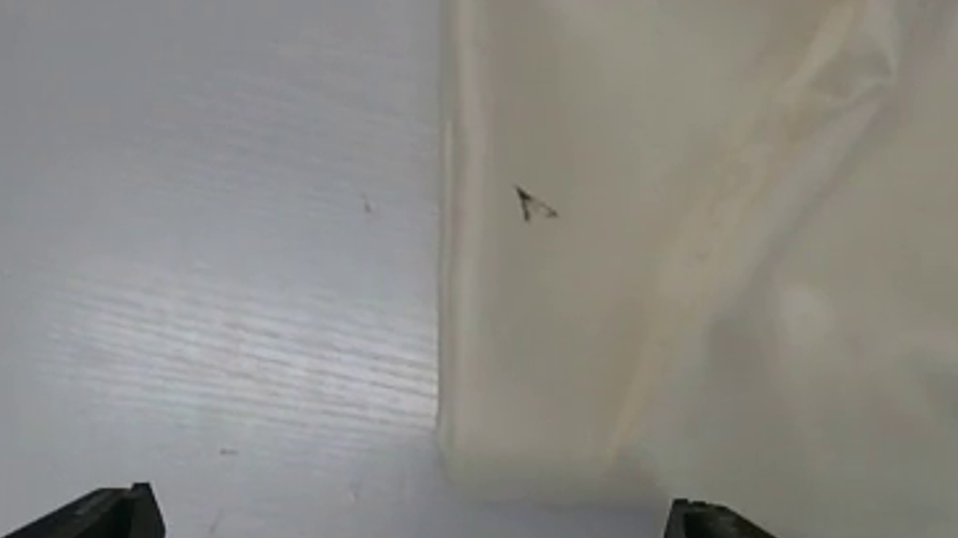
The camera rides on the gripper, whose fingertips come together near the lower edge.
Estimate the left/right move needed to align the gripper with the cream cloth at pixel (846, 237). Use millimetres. right 129
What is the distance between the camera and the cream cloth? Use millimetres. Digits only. 320
